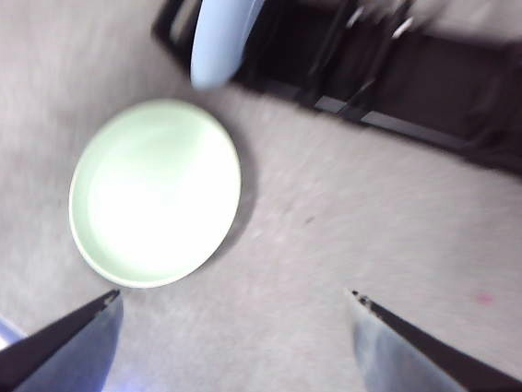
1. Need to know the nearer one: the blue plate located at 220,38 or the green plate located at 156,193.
The blue plate
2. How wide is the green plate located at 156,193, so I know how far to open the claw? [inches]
About 8 inches
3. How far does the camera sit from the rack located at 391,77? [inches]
About 16 inches
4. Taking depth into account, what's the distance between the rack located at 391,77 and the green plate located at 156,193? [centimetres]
About 27 centimetres
